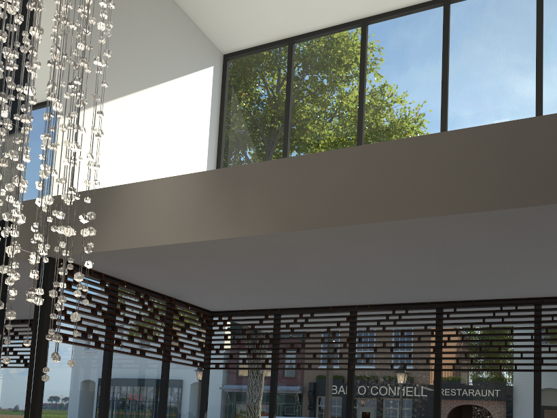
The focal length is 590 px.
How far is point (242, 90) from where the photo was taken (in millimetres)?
7472

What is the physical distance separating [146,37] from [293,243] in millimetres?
3311

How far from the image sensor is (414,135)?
626cm

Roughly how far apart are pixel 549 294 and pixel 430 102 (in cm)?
233

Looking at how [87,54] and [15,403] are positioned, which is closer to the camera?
[15,403]

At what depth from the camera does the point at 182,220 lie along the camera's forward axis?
4.23m

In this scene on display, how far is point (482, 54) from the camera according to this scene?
622 centimetres

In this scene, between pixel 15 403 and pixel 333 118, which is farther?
pixel 333 118

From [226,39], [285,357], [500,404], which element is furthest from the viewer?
[226,39]

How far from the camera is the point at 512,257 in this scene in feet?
13.2

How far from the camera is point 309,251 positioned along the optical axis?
419 cm

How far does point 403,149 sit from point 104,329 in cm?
297

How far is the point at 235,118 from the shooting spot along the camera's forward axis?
7.39m

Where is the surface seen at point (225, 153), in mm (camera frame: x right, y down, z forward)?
(-615, -620, 7288)

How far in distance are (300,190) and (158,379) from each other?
290 centimetres

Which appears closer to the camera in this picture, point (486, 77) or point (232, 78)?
point (486, 77)

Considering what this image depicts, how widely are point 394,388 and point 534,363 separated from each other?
1.29m

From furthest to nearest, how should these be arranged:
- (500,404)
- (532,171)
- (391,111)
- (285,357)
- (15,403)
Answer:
(391,111) > (285,357) > (500,404) > (15,403) > (532,171)

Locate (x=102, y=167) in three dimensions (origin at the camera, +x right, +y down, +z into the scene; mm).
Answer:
(-1559, -344, 5520)

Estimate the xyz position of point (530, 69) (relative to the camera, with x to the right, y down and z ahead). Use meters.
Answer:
(2.36, -1.26, 5.95)

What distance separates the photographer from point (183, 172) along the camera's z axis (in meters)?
6.64

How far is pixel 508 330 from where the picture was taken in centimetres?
515

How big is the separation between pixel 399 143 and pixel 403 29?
344 cm
